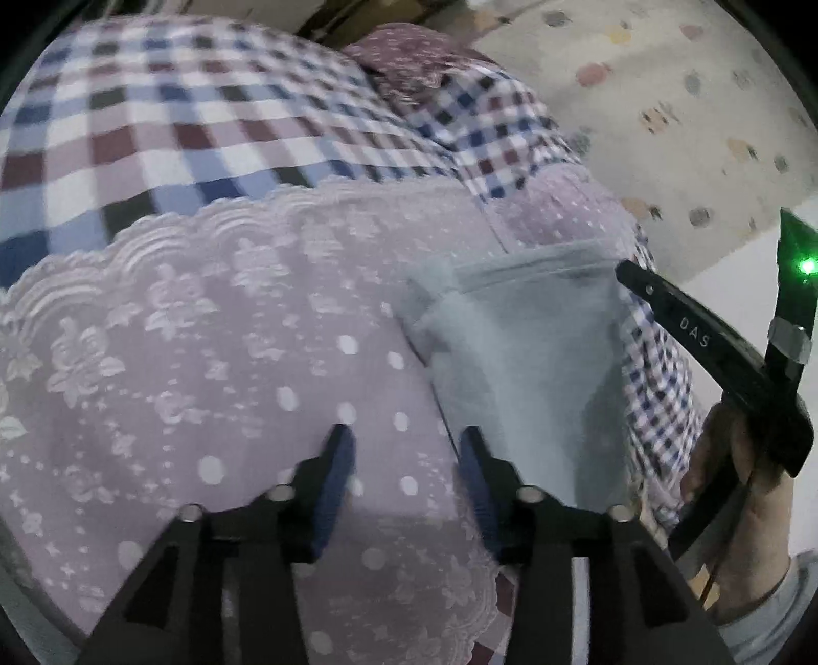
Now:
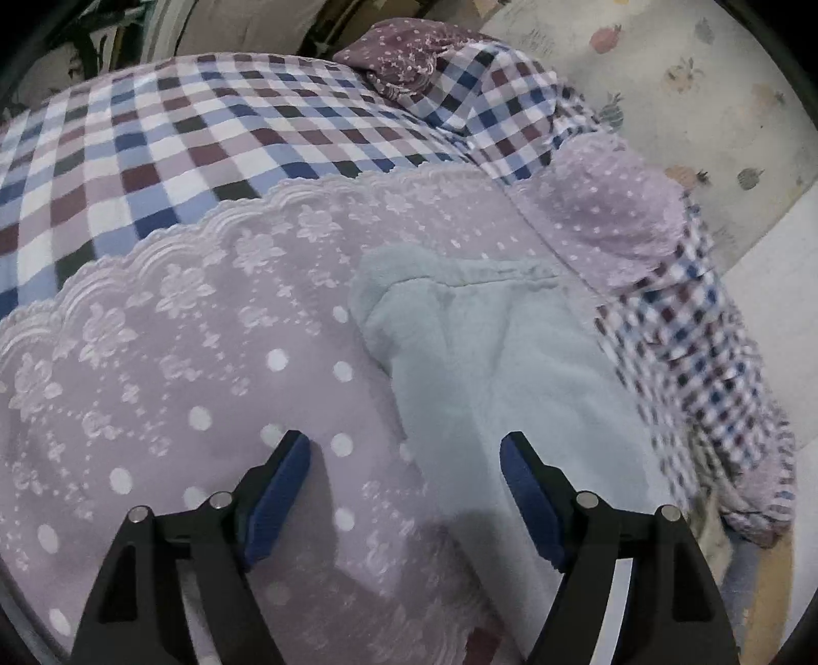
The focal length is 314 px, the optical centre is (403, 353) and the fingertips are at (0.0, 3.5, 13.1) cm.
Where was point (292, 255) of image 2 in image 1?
[348, 250]
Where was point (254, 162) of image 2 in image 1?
[303, 151]
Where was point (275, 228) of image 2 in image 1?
[330, 221]
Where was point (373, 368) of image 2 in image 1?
[415, 359]
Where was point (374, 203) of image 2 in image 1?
[396, 210]
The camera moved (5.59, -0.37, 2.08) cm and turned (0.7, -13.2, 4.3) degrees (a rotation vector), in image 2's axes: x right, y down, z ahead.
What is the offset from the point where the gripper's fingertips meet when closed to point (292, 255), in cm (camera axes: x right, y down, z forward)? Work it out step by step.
In image 1: (348, 250)
Lens distortion: small
Corrected for the turn = (348, 250) rotated by (-0.7, 13.2, -4.3) degrees = (414, 257)
Shift in x = 414 - 292 = 122 px
Pixels from centre = 414 - 403 = 11 px
Depth = (focal length · move right - pixels from centre · move ahead) / shift = (314 · 5.59 - 11 · 2.08) / 122 = (1755.26 - 22.88) / 122 = 1732.38 / 122 = 14.2 cm
Right of the camera ≈ -5.5 cm
Down from the camera ≈ -4.9 cm
From the fingertips = (right, down, depth) - fingertips = (-5.5, -4.9, 14.2) - (0.0, 3.5, 13.1) = (-5.5, -8.4, 1.1) cm
Is that point where the fingertips would close? no
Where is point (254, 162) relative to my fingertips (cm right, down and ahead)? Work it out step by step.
In image 1: (303, 151)
Lens distortion: too large to triangulate
Estimated depth ≈ 15.0 cm
Right of the camera ≈ -9.1 cm
Down from the camera ≈ -11.7 cm
From the fingertips = (right, down, depth) - fingertips = (-9.1, -11.7, 15.0) - (0.0, 3.5, 13.1) = (-9.1, -15.2, 1.9) cm
Is that point where the fingertips would close? no
